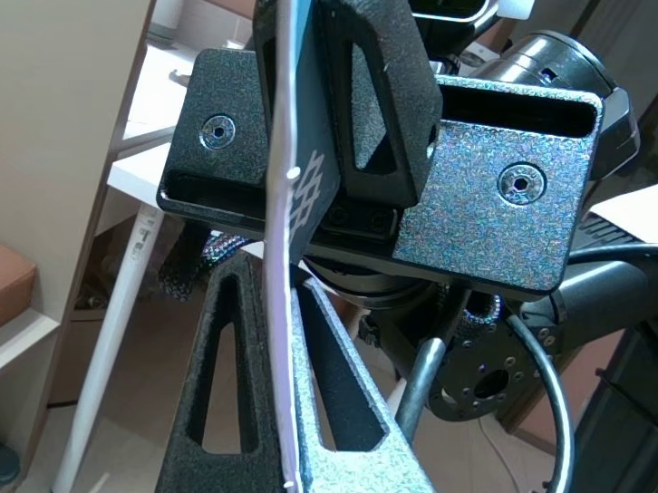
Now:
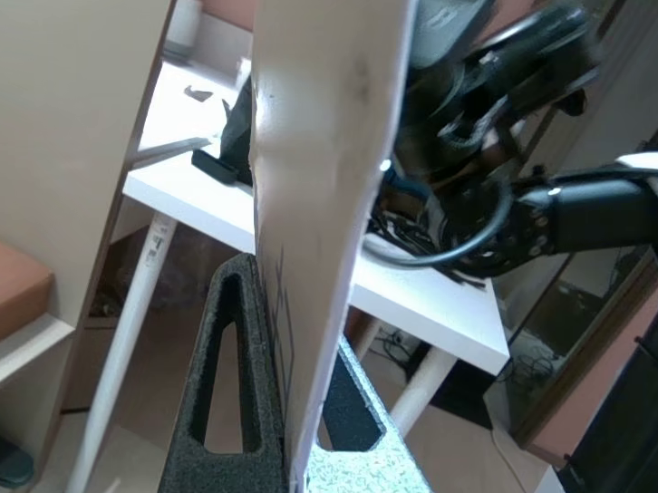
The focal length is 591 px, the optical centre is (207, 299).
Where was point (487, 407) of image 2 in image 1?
hidden
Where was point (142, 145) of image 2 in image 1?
[127, 134]
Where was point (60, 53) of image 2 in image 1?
[39, 37]
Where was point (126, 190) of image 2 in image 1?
[111, 181]
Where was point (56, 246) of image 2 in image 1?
[39, 239]
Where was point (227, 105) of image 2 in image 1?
hidden
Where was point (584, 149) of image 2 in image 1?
hidden
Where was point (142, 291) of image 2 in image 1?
[129, 284]
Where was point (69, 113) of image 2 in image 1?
[50, 101]
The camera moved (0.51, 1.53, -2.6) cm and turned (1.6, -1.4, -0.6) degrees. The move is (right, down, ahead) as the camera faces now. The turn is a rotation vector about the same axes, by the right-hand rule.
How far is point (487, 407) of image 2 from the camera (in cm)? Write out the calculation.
Match in image 1: hidden, so can't triangulate
Depth: about 229.6 cm
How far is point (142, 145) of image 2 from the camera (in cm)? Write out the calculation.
Match in image 1: (127, 134)
Lens distortion: small
Without the rotation = (127, 134) rotated by (-1.6, 1.4, 0.6) degrees = (144, 151)
Shift in y = 151 - 145 = 6 px, too small to triangulate
Depth: about 94.1 cm
